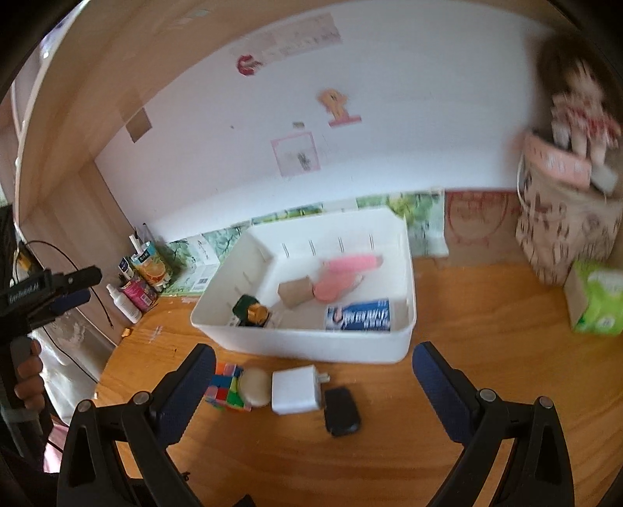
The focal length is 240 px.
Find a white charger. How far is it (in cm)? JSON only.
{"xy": [294, 391], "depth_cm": 26.0}
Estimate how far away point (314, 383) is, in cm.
26.2
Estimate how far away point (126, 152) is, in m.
0.380
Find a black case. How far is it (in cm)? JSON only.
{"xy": [341, 410], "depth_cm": 23.4}
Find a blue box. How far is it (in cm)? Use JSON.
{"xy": [359, 315], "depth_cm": 28.1}
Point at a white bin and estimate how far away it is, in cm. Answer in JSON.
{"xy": [311, 345], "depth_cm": 27.3}
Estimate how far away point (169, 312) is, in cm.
50.7
